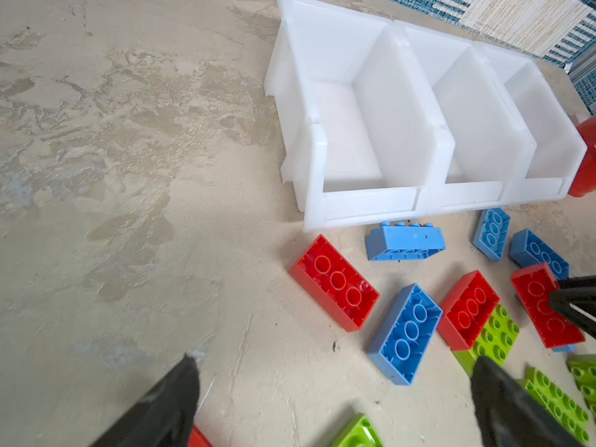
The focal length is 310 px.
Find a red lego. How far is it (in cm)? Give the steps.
Position in the image: (323, 273)
Edge pixels: (304, 253), (367, 317)
Span in pixels = sqrt((367 - 304)**2 + (317 - 253)**2) = 90 px
Real span ~ 6.3 cm
Distance = focal length * real span / span in pixels = 310 * 6.3 / 90 = 21.7 cm
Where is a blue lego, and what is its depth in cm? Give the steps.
Position in the image: (405, 333)
Edge pixels: (385, 374), (428, 296)
Span in pixels = sqrt((428 - 385)**2 + (374 - 296)**2) = 89 px
Real span ~ 6.9 cm
Distance = focal length * real span / span in pixels = 310 * 6.9 / 89 = 24.0 cm
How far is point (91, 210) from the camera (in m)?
0.20
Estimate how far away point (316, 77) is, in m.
0.33
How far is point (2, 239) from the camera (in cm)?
17.8
